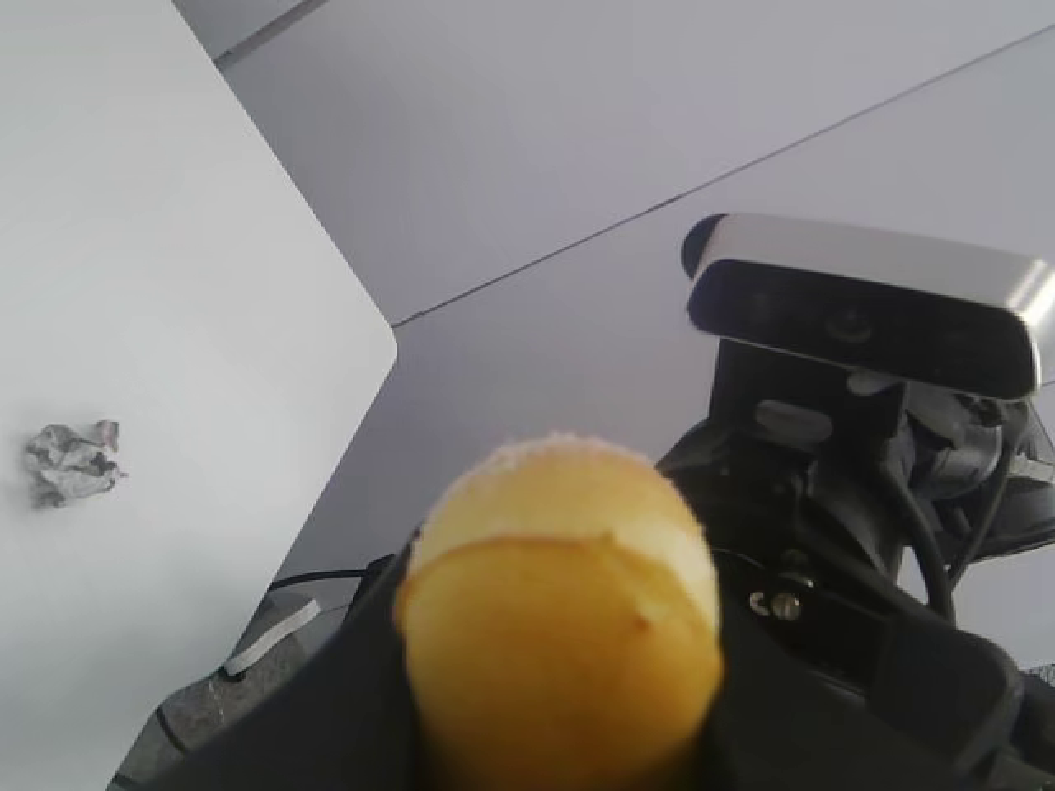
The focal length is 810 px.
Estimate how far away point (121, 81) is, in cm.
55.8
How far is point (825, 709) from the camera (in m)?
0.07
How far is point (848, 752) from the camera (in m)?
0.07
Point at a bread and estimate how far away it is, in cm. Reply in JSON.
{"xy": [557, 597], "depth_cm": 7.2}
